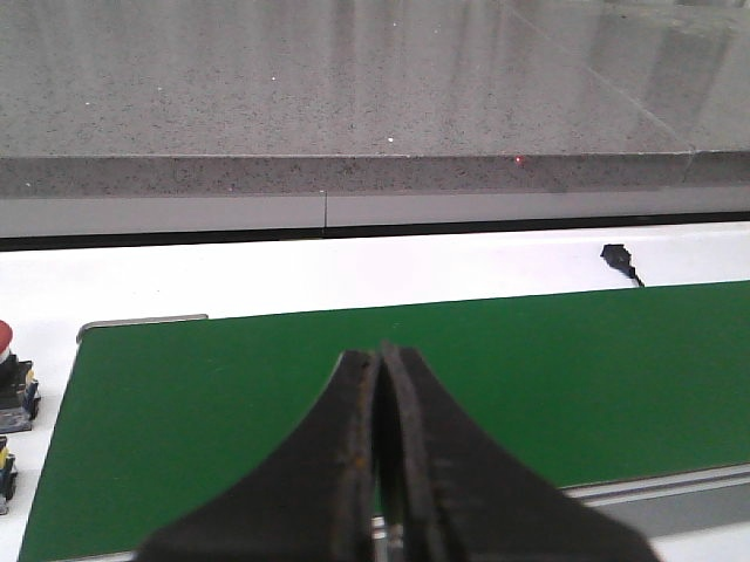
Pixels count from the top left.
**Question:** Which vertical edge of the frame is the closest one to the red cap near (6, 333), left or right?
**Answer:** Left.

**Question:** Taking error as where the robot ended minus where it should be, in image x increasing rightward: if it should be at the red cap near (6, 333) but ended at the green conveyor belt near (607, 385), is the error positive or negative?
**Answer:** Positive.

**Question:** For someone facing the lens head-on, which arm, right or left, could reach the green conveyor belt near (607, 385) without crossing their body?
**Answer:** Left.

